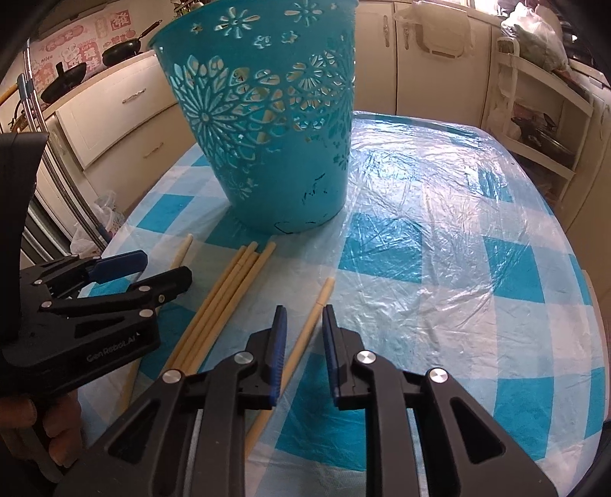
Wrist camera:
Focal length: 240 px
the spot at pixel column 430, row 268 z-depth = 138 millimeters
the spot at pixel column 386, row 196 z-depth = 187 millimeters
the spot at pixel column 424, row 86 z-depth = 627 millimeters
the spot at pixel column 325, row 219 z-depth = 173 millimeters
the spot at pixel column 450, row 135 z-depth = 250 millimeters
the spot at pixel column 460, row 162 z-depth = 211 millimeters
